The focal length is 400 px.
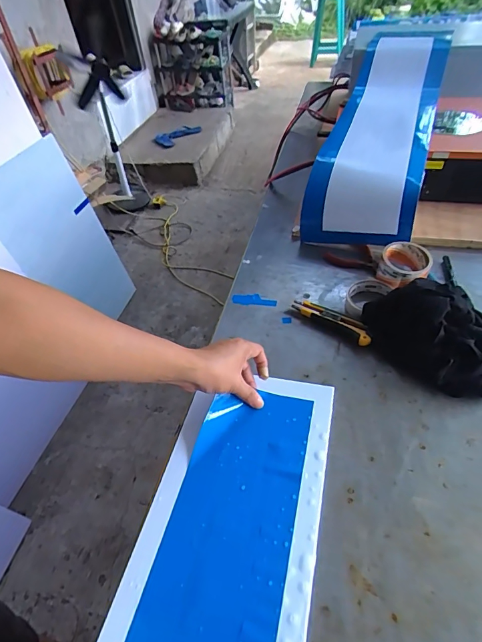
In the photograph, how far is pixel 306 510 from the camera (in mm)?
471

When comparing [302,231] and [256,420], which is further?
[302,231]

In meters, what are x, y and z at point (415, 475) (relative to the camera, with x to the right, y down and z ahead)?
(0.216, 0.191, 0.495)

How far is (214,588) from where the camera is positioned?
1.385 ft

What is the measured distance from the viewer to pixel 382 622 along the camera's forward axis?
0.395 meters

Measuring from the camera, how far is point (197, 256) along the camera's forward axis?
6.984 feet

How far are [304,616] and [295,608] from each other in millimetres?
11

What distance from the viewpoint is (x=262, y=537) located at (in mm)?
452

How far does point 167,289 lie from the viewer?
6.453 feet

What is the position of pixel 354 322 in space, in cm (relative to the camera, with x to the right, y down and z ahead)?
(18.6, 0.3, 65.8)

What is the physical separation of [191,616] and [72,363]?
0.285 meters

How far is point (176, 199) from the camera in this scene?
2514 millimetres

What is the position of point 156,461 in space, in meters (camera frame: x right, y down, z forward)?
(-0.278, 0.463, 1.315)

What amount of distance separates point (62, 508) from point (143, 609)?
979mm

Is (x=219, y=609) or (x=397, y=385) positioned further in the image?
(x=397, y=385)

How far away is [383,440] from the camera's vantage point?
0.527 m

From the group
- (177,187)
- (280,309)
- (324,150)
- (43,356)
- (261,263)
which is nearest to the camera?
(43,356)

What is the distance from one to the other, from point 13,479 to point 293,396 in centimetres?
114.2

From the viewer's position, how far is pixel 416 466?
502 mm

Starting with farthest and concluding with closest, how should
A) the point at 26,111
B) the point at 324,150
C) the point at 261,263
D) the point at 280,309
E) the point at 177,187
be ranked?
1. the point at 177,187
2. the point at 26,111
3. the point at 324,150
4. the point at 261,263
5. the point at 280,309

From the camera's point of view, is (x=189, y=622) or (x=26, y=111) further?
(x=26, y=111)

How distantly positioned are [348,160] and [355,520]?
0.754m

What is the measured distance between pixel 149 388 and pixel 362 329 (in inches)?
41.82
